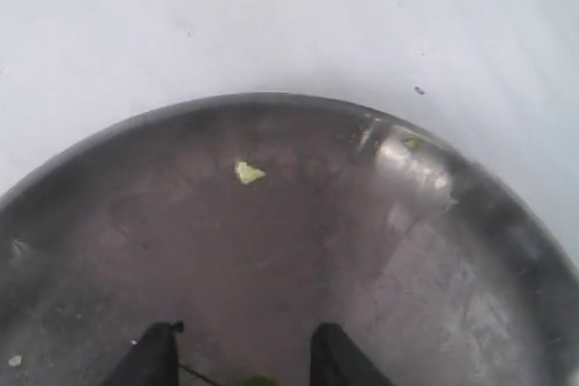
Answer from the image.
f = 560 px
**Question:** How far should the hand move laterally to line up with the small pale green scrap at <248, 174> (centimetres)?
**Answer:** 0.2 right

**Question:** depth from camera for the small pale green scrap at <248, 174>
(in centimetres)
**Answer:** 20.9

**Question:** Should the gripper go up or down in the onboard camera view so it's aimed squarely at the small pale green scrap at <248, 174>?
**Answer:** up

